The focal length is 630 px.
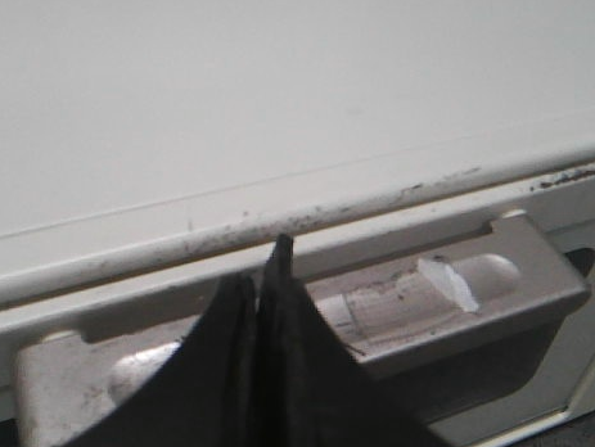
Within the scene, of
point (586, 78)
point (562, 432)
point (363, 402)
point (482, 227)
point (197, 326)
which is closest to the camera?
point (363, 402)

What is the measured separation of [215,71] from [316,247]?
0.263ft

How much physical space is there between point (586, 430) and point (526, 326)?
0.669ft

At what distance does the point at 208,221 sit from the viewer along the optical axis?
5.61 inches

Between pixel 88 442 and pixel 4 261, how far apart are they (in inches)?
2.94

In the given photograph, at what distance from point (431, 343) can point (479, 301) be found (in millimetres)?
19

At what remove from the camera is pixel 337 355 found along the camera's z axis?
92 mm

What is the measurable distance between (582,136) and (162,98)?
0.12 meters

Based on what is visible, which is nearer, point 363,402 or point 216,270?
point 363,402

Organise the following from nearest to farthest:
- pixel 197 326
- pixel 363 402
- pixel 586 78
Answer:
pixel 363 402 → pixel 197 326 → pixel 586 78

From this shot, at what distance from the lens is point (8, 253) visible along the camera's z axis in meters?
0.13

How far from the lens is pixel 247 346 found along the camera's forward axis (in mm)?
104

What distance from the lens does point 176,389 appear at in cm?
7.8

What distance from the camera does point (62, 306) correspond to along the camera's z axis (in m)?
0.14

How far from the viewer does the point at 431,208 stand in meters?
0.17

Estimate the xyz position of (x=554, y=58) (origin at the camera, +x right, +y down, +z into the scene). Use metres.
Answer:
(0.091, -0.058, 0.225)

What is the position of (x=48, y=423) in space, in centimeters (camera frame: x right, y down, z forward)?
(-4.7, 3.8, 12.1)

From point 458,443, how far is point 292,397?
0.23 metres

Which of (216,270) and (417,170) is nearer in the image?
(216,270)

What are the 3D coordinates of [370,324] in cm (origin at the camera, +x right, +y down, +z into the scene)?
(1.7, 2.3, 14.8)

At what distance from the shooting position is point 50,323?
0.440 feet

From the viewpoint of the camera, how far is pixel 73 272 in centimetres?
13.3

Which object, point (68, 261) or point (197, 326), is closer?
point (197, 326)
